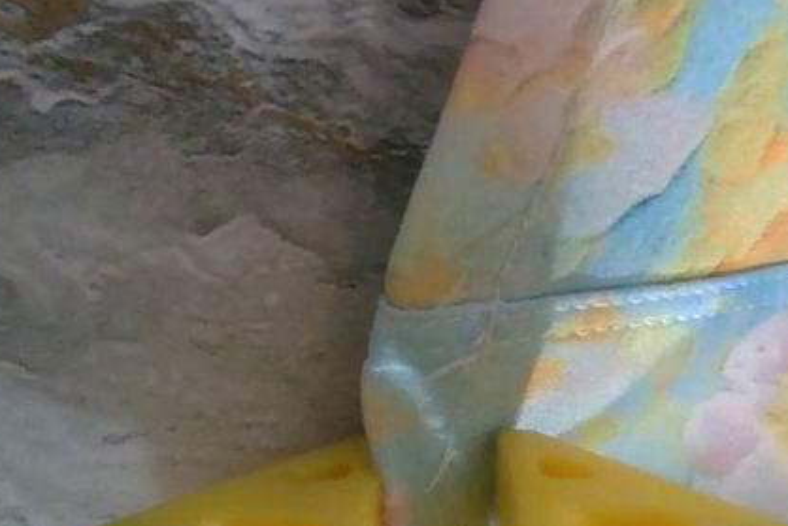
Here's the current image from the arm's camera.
**Question:** Work out how the tool tip must move in its own frame to touch the cloth seen at (711, 247). I need it in centimeters.
**Answer:** 3.3 cm right / 2.7 cm up / 1.0 cm forward

